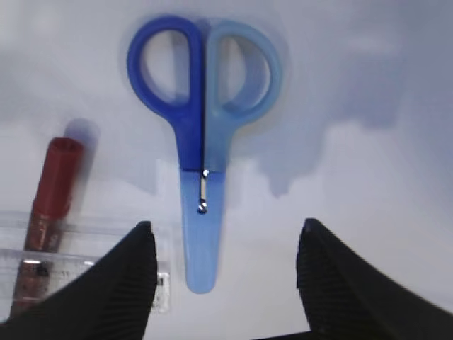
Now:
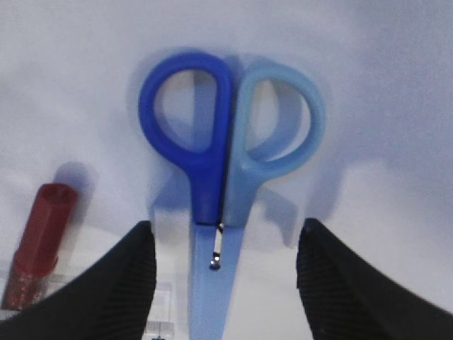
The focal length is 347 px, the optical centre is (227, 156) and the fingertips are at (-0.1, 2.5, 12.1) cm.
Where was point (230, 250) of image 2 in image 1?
[214, 193]
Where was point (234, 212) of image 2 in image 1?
[214, 159]
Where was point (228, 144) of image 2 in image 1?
[204, 96]
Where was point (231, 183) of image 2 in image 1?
[208, 132]
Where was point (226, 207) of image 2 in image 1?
[206, 154]
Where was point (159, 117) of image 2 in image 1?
[145, 76]
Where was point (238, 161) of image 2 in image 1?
[212, 112]
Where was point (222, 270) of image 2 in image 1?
[209, 213]
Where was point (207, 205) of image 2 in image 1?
[190, 153]
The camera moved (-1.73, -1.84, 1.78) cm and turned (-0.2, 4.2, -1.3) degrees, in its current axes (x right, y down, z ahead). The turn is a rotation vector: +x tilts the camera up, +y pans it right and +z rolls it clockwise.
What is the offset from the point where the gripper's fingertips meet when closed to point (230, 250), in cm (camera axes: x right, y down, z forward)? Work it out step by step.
Match in image 1: (214, 193)
Lens distortion: small
With the camera's turn undone = (214, 193) rotated by (0.2, -4.2, 1.3) degrees = (188, 191)
Parallax in y = 191 - 250 = -59 px
Pixels from centre = 191 - 156 = 35 px
Depth = (focal length * move down - pixels from centre * move ahead) / parallax = (347 * (-1.84) - 35 * 1.78) / (-59) = (-638.48 - 62.3) / (-59) = -700.78 / (-59) = 11.9 cm
Right of the camera = (x - centre x) * depth / focal length = (230 - 227) * 11.9 / 347 = 0.1 cm
Down from the camera = (y - centre y) * depth / focal length = (250 - 156) * 11.9 / 347 = 3.2 cm
Offset = (right, down, depth) - fingertips = (0.1, 3.2, 11.9) - (-0.1, 2.5, 12.1) = (0.2, 0.7, -0.2) cm
Would the fingertips close on that exact spot? yes
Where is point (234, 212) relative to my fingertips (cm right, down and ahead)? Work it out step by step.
Match in image 1: (214, 159)
Lens distortion: small
With the camera's turn undone = (214, 159) rotated by (0.2, -4.2, 1.3) degrees = (188, 157)
Parallax in y = 157 - 212 = -55 px
Pixels from centre = 157 - 156 = 1 px
Depth = (focal length * move down - pixels from centre * move ahead) / parallax = (347 * (-1.84) - 1 * 1.78) / (-55) = (-638.48 - 1.78) / (-55) = -640.26 / (-55) = 11.6 cm
Right of the camera = (x - centre x) * depth / focal length = (234 - 227) * 11.6 / 347 = 0.2 cm
Down from the camera = (y - centre y) * depth / focal length = (212 - 156) * 11.6 / 347 = 1.9 cm
Offset = (right, down, depth) - fingertips = (0.2, 1.9, 11.6) - (-0.1, 2.5, 12.1) = (0.3, -0.6, -0.5) cm
Would the fingertips close on that exact spot? yes
